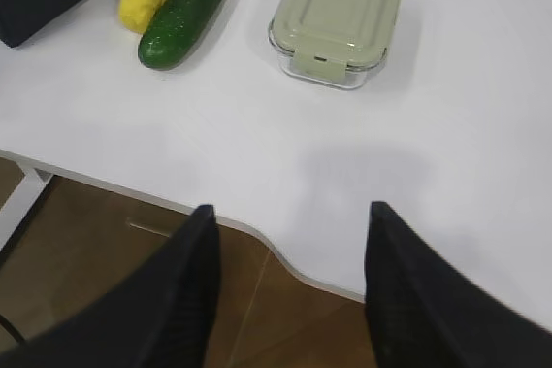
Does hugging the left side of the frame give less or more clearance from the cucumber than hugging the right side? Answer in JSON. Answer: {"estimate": "less"}
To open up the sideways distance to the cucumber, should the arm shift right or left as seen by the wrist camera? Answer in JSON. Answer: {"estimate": "right"}
